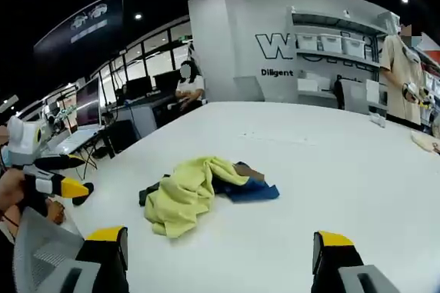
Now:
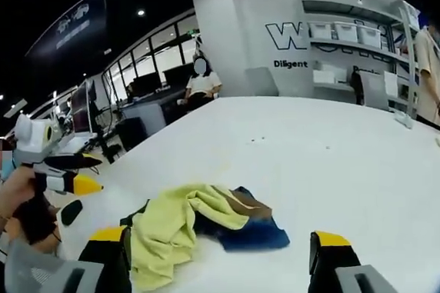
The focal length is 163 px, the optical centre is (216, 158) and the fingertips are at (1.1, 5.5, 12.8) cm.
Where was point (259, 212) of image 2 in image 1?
[256, 175]
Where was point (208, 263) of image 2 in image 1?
[220, 212]
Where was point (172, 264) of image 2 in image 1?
[195, 212]
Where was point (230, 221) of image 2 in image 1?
[236, 179]
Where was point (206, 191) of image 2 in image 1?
[217, 160]
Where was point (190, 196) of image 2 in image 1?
[206, 162]
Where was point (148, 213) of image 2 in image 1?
[176, 173]
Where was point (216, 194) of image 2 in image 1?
[224, 162]
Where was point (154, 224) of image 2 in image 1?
[184, 178]
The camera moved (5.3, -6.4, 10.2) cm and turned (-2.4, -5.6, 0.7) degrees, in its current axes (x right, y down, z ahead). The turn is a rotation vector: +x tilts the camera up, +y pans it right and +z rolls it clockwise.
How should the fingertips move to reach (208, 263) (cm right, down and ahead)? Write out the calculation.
In image 1: (220, 212)
Lens distortion: too large to triangulate
Estimated depth ≈ 20.3 cm
Right of the camera ≈ -1.3 cm
Down from the camera ≈ 15.5 cm
From the fingertips = (right, down, depth) - fingertips = (-1.3, 15.5, 20.3) - (1.1, 5.5, 12.8) = (-2.4, 10.0, 7.5) cm
If I closed now, would that point be between the fingertips? no
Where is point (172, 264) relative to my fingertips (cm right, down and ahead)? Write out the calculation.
In image 1: (195, 212)
Lens distortion: too large to triangulate
Estimated depth ≈ 18.9 cm
Right of the camera ≈ -6.3 cm
Down from the camera ≈ 15.1 cm
From the fingertips = (right, down, depth) - fingertips = (-6.3, 15.1, 18.9) - (1.1, 5.5, 12.8) = (-7.4, 9.6, 6.1) cm
If I closed now, would that point be between the fingertips? no
